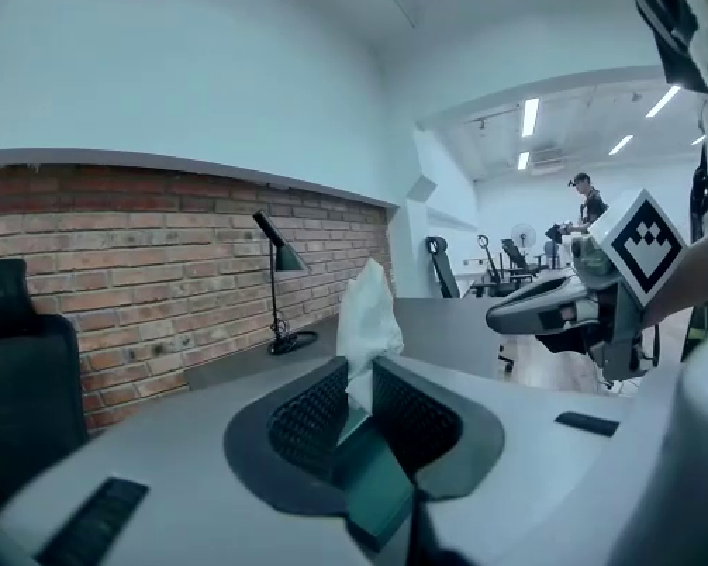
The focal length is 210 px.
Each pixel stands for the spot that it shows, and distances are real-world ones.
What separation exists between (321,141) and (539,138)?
217.76 inches

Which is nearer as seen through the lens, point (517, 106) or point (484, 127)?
point (517, 106)

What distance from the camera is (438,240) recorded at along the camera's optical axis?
1761mm

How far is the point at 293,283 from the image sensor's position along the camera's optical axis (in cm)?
100.6

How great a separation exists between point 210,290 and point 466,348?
2.949 feet

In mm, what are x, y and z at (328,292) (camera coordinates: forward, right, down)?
(1186, -142, 52)

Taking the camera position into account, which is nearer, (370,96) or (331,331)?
(331,331)

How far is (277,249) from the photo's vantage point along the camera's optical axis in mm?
776

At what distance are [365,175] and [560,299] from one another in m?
1.32

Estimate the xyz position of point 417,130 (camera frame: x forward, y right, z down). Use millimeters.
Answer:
(1483, 543, -1310)

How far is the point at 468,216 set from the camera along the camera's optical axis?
4046mm

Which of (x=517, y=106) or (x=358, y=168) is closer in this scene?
(x=358, y=168)

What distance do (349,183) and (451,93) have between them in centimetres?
125.0

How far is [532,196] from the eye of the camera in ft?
13.70

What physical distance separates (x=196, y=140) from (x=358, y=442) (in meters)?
0.93

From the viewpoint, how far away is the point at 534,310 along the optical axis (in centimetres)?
15.8

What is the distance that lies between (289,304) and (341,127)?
1.06 metres

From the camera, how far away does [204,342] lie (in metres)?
0.69

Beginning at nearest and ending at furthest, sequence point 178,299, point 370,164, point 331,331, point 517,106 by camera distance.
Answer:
point 178,299
point 331,331
point 370,164
point 517,106

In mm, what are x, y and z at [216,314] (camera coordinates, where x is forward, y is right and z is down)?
(728, -515, 130)

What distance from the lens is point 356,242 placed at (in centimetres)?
138.6

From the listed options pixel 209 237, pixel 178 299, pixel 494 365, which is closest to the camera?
pixel 494 365

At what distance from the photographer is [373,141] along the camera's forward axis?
1337 mm
